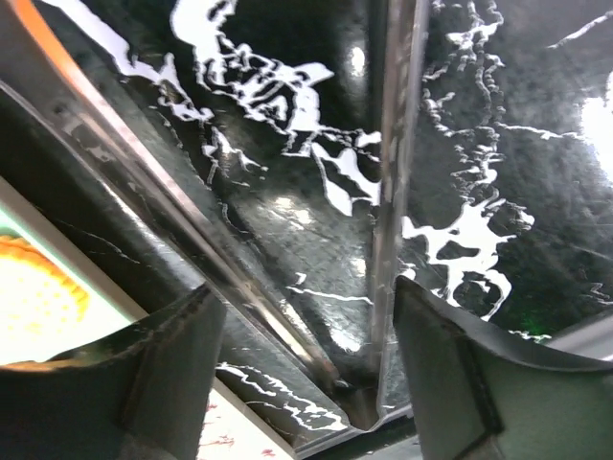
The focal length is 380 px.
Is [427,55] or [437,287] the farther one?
[437,287]

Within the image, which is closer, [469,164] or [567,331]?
[469,164]

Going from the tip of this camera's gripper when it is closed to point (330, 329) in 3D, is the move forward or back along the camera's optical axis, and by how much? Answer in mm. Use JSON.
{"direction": "forward", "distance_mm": 25}

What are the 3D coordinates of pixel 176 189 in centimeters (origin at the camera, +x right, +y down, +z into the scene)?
(-4.4, -1.5, 12.2)

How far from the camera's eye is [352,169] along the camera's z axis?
0.399 feet

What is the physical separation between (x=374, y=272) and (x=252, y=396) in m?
0.110

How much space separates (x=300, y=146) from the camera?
11.5cm

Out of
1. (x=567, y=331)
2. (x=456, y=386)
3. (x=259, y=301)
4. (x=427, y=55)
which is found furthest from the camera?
(x=567, y=331)

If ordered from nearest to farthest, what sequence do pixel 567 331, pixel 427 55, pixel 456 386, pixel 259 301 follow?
1. pixel 456 386
2. pixel 427 55
3. pixel 259 301
4. pixel 567 331

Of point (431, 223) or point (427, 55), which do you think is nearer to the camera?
point (427, 55)

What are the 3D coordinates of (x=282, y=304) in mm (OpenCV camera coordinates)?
(-12, 30, 161)

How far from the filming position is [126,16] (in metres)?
0.091

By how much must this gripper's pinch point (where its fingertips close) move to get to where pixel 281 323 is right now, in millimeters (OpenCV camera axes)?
(-11, 21, 20)

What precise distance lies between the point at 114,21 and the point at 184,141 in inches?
1.33

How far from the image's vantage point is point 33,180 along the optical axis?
11.7 cm

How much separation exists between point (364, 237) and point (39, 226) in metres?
0.105

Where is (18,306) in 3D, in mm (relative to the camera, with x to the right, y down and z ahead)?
(-102, 25, 130)

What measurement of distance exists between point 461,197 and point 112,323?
146 millimetres

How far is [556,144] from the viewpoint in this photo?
0.393 feet

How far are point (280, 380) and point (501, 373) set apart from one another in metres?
0.158

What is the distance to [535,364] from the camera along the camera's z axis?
6.4cm

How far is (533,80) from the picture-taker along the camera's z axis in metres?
0.107

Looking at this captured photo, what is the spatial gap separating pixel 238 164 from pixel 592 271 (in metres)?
0.154

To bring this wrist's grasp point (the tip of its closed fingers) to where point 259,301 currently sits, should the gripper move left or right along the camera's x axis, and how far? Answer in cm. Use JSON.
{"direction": "left", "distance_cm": 2.0}

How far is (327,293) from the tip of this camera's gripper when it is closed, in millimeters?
14

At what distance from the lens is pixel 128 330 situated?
0.091 m

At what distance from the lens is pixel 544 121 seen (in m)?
0.115
